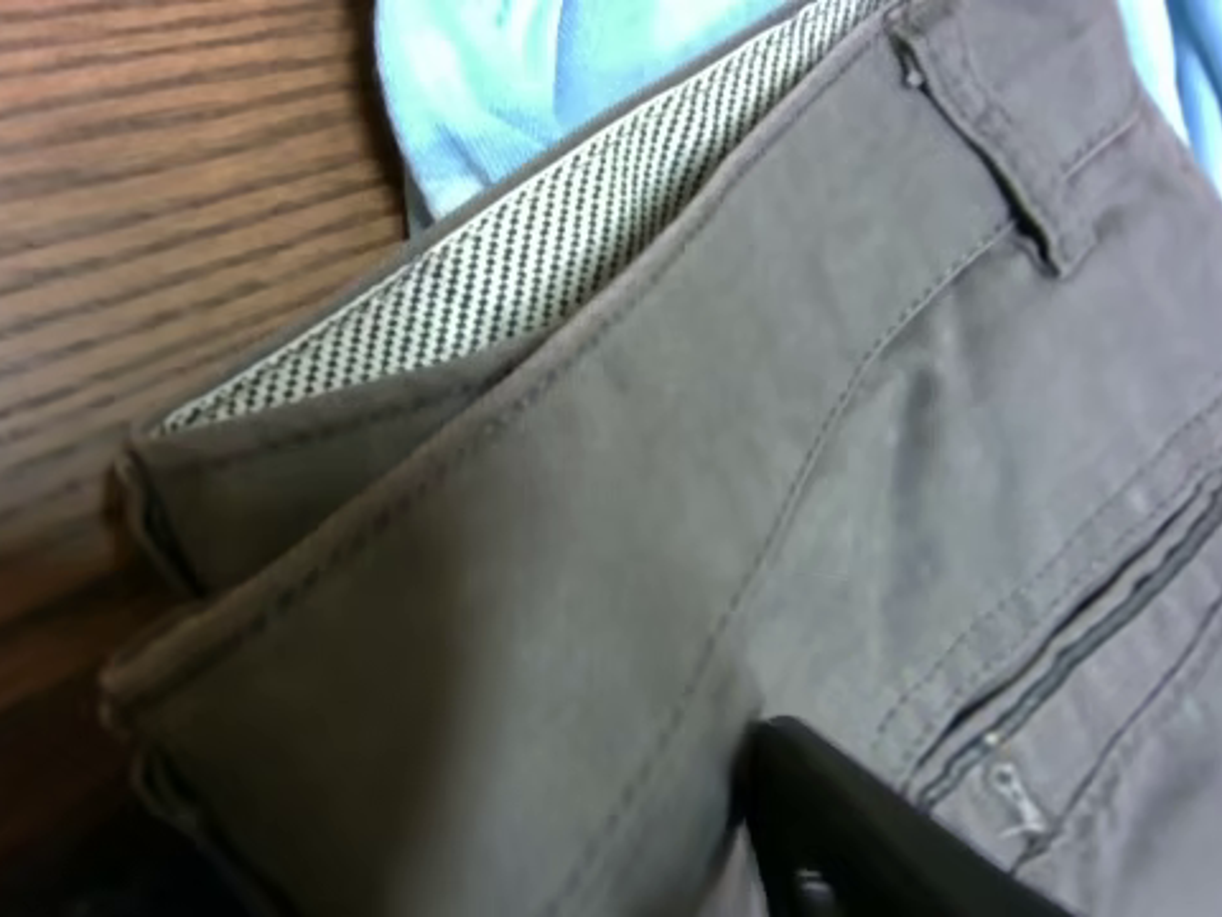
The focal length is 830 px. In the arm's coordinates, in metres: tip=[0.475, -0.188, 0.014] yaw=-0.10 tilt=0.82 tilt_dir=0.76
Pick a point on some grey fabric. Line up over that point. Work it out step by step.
Grey fabric: at (892, 485)
Spot straight below the gripper: (512, 758)
Offset right in the image: about 0.058 m
Offset up in the image: about 0.035 m
Image right, in the arm's axes = (cos(yaw), sin(yaw)) = (cos(-0.10), sin(-0.10)) = (0.995, -0.100)
Image up, in the arm's axes = (-sin(yaw), cos(yaw)) = (0.100, 0.995)
Move = offset right * image right + offset up * image up = 0.058 * (0.995, -0.100) + 0.035 * (0.100, 0.995) = (0.061, 0.029) m
New position = tip + move = (0.475, -0.188) + (0.061, 0.029) = (0.536, -0.159) m
Distance to move = sqrt(0.061^2 + 0.029^2) = 0.068 m
Lined up before moving (within 0.02 m)? 0.068 >= 0.02, so no
